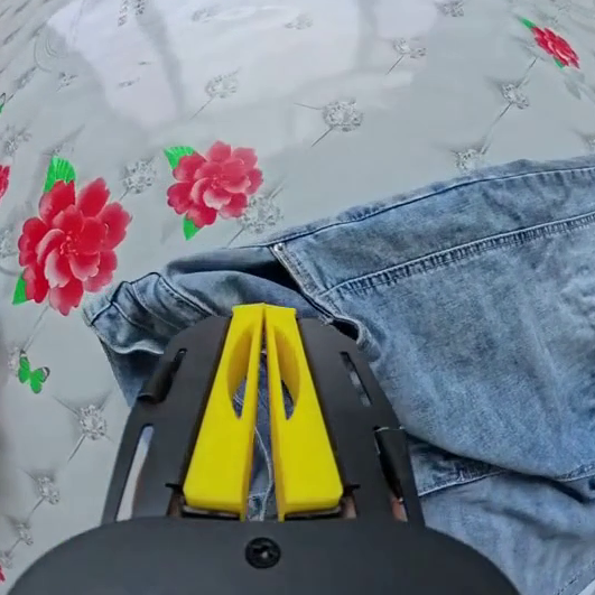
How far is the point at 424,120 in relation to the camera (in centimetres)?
25.3

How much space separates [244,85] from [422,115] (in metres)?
0.17

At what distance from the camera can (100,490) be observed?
0.23 meters

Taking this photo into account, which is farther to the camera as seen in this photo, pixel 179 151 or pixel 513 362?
pixel 179 151

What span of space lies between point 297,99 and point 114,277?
0.766 feet

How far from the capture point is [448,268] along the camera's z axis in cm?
21.4

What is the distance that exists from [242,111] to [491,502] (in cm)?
40.0

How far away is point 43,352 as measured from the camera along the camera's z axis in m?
0.25

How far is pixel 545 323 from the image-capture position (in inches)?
8.26

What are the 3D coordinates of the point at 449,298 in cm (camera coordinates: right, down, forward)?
(10.9, 0.0, 21.2)

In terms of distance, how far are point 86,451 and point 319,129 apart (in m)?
0.37

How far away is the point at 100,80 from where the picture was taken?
0.28 metres

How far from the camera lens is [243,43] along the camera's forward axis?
0.898 ft

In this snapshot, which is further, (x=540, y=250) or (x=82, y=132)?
(x=82, y=132)

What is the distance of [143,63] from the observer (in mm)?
279

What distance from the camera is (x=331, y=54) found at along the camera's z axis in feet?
0.87

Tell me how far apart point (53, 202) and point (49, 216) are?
1.7 centimetres

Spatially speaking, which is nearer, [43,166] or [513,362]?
[513,362]

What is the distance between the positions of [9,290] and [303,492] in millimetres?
381

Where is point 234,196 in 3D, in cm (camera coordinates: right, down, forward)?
(-5.2, -8.5, 25.4)

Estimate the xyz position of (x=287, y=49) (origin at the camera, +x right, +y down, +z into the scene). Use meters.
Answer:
(-0.006, -0.256, 0.269)
